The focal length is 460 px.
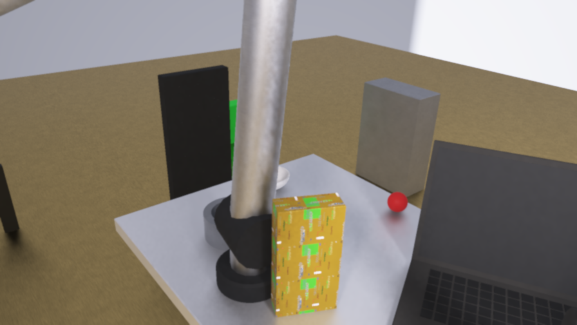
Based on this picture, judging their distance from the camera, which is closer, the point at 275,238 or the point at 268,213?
the point at 275,238

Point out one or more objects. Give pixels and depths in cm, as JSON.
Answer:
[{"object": "ball", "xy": [397, 202], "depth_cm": 88.5}, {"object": "box", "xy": [306, 253], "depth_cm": 60.7}]

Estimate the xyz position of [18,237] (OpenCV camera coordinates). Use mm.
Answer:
(-1227, 342, 2078)

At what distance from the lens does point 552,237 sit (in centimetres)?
66.8

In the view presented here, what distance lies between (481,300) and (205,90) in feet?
5.514

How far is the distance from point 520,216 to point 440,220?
114 mm

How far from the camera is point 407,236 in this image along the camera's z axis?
2.735 feet

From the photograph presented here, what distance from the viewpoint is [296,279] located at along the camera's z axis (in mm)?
623

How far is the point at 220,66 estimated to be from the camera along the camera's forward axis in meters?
2.145

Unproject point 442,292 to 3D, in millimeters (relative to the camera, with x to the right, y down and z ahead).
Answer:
(230, 194, 682)

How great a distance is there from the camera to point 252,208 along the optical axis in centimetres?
62.4

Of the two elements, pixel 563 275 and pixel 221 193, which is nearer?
pixel 563 275

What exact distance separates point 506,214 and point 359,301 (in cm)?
25.7

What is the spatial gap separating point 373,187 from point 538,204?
37.3 centimetres

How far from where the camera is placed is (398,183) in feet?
8.159

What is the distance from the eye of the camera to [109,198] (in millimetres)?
2410

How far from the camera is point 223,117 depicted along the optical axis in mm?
2235

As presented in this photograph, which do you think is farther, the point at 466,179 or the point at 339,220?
the point at 466,179
